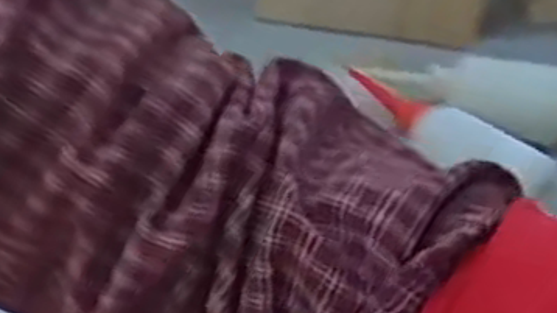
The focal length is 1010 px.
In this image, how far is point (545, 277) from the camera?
0.867ft

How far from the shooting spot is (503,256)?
0.877ft

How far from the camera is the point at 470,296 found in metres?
0.263

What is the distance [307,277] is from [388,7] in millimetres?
704

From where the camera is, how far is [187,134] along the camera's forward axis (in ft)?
0.954

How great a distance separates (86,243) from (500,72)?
0.622 m

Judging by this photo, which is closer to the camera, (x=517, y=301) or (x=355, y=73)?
(x=517, y=301)

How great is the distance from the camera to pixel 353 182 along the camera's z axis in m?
0.285

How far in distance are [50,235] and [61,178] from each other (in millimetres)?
22

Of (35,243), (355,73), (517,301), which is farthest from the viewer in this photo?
(355,73)

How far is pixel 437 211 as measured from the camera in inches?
11.06

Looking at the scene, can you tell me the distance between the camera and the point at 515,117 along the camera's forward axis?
2.800ft

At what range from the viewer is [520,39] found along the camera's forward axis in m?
0.972

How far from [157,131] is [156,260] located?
0.037m

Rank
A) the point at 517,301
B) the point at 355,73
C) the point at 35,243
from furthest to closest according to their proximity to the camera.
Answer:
the point at 355,73
the point at 35,243
the point at 517,301

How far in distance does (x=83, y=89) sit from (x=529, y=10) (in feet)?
2.505

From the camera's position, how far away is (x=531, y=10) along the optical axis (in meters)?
0.978

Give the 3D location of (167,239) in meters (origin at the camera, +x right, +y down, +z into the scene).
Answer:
(-0.031, 0.023, 0.281)

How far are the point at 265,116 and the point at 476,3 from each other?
0.703 m

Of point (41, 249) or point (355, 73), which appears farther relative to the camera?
point (355, 73)

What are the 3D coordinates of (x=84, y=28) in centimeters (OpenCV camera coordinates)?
(-5.6, -3.7, 29.0)

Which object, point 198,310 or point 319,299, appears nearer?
point 319,299

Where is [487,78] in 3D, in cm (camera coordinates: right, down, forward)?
(16.7, -6.3, 85.1)
